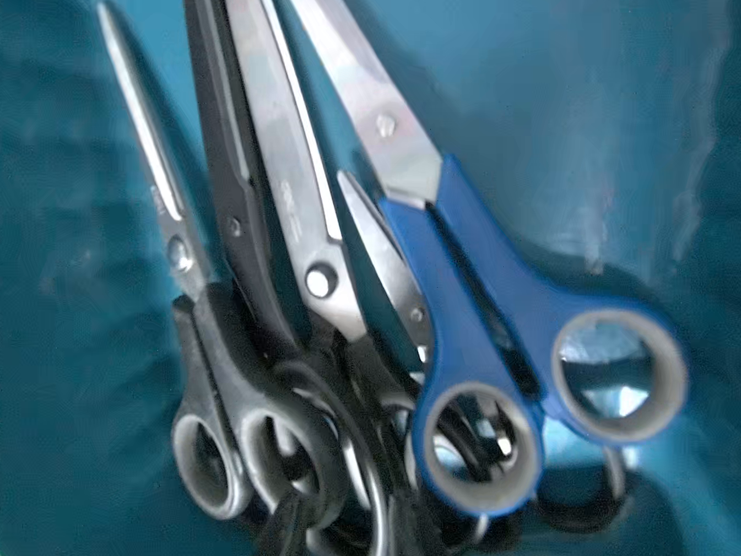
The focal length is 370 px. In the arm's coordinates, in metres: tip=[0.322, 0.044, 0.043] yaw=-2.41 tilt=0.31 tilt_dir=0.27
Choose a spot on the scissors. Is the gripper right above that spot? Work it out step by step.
Scissors: pixel (323, 280)
Going straight down, the gripper lands at: (330, 513)
Error right in the image ≈ -0.008 m
Error up in the image ≈ 0.052 m
Image right, in the arm's axes = (cos(yaw), sin(yaw)) = (cos(-2.41), sin(-2.41)) = (-0.744, -0.668)
Image up, in the arm's axes = (-sin(yaw), cos(yaw)) = (0.668, -0.744)
Move = error right × image right + error up × image up = -0.008 × (-0.744, -0.668) + 0.052 × (0.668, -0.744) = (0.041, -0.033) m
New position = tip + move = (0.322, 0.044) + (0.041, -0.033) = (0.363, 0.011) m
Length of the move = √(0.041² + (-0.033)²) = 0.053 m
Lined up (within 0.02 m)? 0.053 ≥ 0.02, so no
